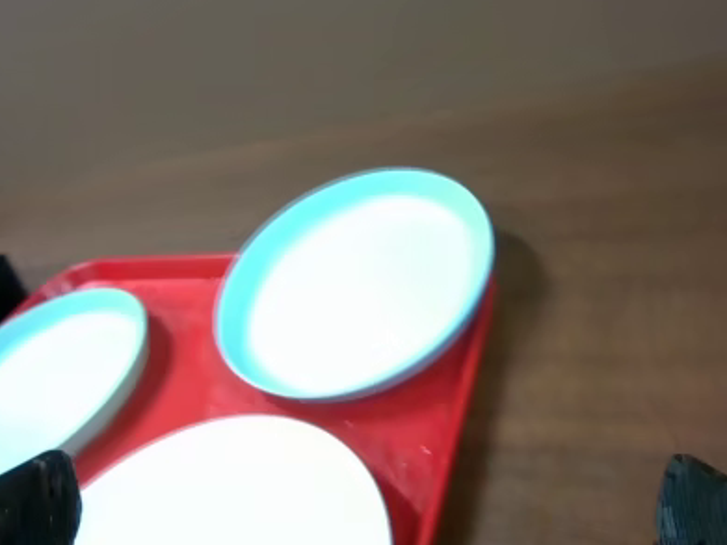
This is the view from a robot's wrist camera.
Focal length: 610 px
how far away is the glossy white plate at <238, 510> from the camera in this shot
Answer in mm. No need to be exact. 295 mm
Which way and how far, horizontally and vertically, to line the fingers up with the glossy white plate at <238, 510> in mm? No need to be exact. left: 65 mm, then down: 164 mm
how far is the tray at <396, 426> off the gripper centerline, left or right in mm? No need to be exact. right: 14 mm
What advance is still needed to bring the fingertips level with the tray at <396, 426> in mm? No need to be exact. 174 mm
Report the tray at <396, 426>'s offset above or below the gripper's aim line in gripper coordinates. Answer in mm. down: 135 mm
